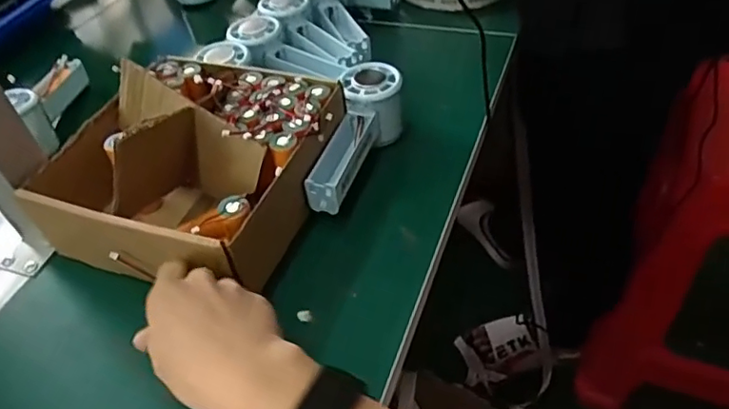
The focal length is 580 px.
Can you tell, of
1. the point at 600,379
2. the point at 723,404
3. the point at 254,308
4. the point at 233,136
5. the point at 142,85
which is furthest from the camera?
the point at 600,379

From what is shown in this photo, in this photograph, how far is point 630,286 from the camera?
3.224 ft

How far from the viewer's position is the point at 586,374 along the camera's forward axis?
1.102m

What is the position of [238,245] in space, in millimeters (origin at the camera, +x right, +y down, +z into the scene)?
(-83, 27, 384)

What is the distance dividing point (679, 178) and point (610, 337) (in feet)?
1.114

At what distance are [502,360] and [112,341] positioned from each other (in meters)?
0.866

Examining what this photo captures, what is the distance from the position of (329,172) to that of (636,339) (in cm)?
74.4

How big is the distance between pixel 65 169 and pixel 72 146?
0.79 inches

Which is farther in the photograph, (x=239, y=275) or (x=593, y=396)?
(x=593, y=396)

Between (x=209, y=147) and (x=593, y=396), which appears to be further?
(x=593, y=396)

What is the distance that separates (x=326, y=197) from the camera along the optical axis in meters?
0.453

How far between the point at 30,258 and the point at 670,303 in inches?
33.83

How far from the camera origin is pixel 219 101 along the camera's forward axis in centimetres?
48.2

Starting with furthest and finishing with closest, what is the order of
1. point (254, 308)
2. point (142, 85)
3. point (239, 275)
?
point (142, 85) > point (239, 275) > point (254, 308)

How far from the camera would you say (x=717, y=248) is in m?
1.131

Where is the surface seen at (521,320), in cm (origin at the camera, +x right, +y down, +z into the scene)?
(30.8, 22.8, 114.2)

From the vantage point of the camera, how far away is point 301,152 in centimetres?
43.6

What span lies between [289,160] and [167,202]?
14.1 cm

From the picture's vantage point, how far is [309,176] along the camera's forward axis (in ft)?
1.496

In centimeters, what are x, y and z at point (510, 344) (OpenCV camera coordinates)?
(28.6, 27.4, 113.4)

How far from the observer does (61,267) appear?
0.466 metres

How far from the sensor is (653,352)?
958 mm

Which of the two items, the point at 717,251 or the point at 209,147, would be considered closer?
the point at 209,147
